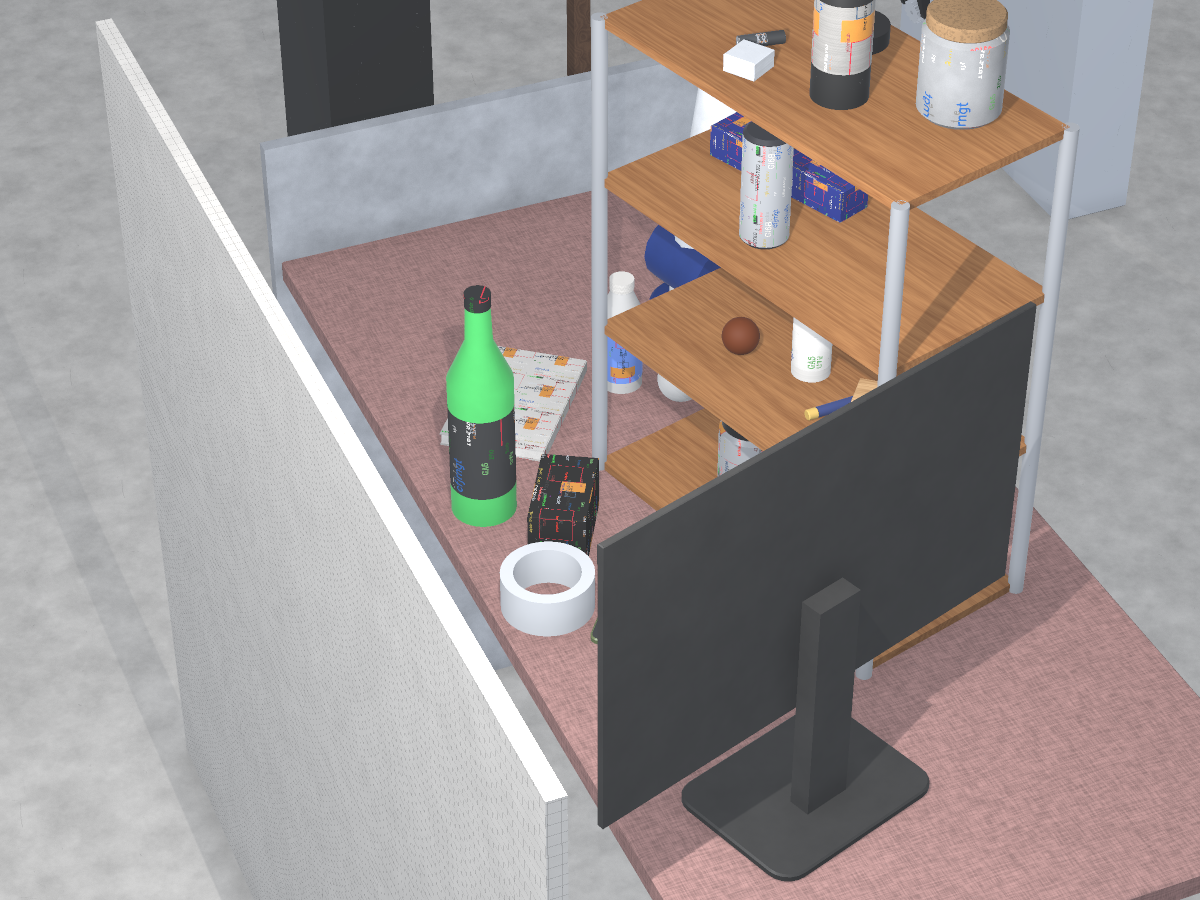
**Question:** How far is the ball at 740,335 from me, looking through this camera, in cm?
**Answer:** 310

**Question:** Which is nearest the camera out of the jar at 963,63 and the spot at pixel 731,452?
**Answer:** jar at 963,63

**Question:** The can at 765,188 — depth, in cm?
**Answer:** 290

